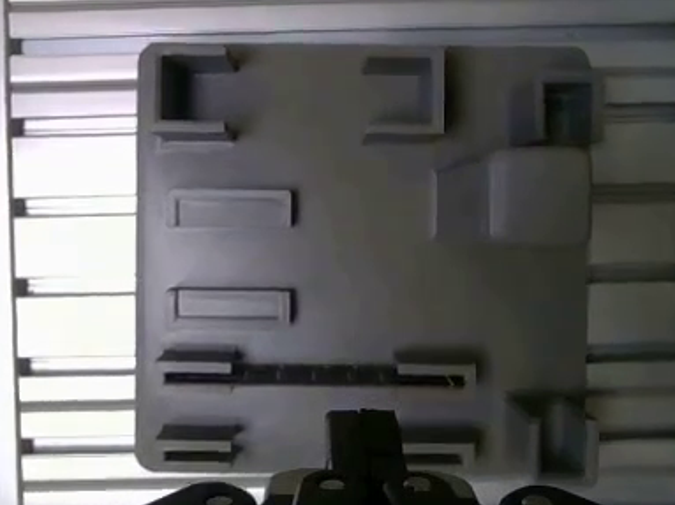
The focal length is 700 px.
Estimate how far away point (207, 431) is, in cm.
32.5
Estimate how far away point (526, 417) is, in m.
0.307
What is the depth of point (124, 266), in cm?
34.1
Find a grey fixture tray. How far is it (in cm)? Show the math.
Position in the image: (363, 215)
Endpoints: (140, 257), (585, 264)
Size in pixels = √((585 − 140)² + (264 − 257)²) = 445 px
Physical size ≈ 21.4 cm
Depth = focal length × physical size / size in pixels = 700 × 21.4 / 445 = 33.7 cm
